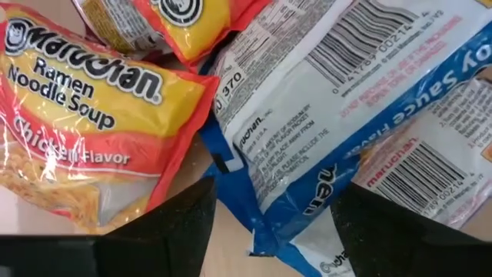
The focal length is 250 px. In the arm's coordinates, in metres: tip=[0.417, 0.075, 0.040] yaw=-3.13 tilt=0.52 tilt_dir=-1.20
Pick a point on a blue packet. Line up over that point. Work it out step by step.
Blue packet: at (269, 215)
Where the gripper would land: (271, 184)
Offset right in the picture ~ 0.000 m
Offset up in the picture ~ -0.012 m
Picture right, in the arm's axes = (cos(yaw), sin(yaw)) = (cos(-3.13), sin(-3.13)) = (-1.000, -0.012)
Picture up, in the arm's axes = (-sin(yaw), cos(yaw)) = (0.012, -1.000)
Move = offset right * picture right + offset up * picture up = 0.000 * (-1.000, -0.012) + (-0.012) * (0.012, -1.000) = (0.000, 0.012) m
New position = tip + move = (0.417, 0.075) + (0.000, 0.012) = (0.417, 0.087) m
Length of the move = sqrt(0.000**2 + 0.012**2) = 0.012 m
Already lined up (within 0.02 m)? 0.012 < 0.02, so yes
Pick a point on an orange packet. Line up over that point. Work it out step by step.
Orange packet: at (85, 131)
Where the gripper would land: (271, 184)
Offset right in the picture ~ -0.095 m
Offset up in the picture ~ 0.027 m
Picture right, in the arm's axes = (cos(yaw), sin(yaw)) = (cos(-3.13), sin(-3.13)) = (-1.000, -0.012)
Picture up, in the arm's axes = (-sin(yaw), cos(yaw)) = (0.012, -1.000)
Move = offset right * picture right + offset up * picture up = -0.095 * (-1.000, -0.012) + 0.027 * (0.012, -1.000) = (0.095, -0.026) m
New position = tip + move = (0.417, 0.075) + (0.095, -0.026) = (0.512, 0.049) m
Length of the move = sqrt(0.095**2 + (-0.026)**2) = 0.098 m
Already lined up (within 0.02 m)? 0.098 >= 0.02, so no
